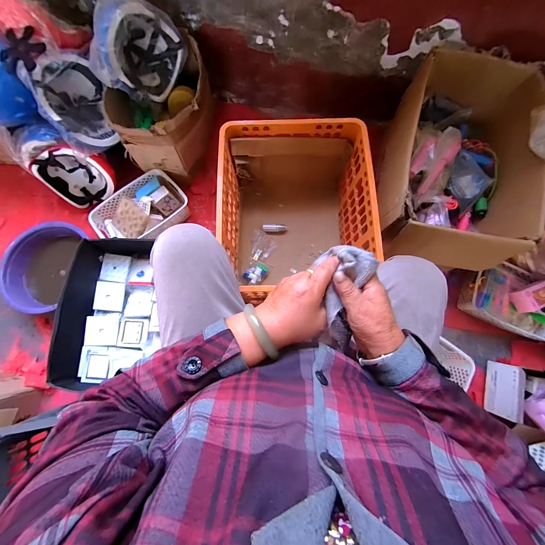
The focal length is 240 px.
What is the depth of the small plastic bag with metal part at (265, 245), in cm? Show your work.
Opposite edges: (261, 229), (261, 261)
Physical size ~ 11.3 cm
Size in pixels = 261 - 229 = 32 px
Distance from the camera = focal length * physical size / size in pixels = 240 * 11.3 / 32 = 84.8 cm
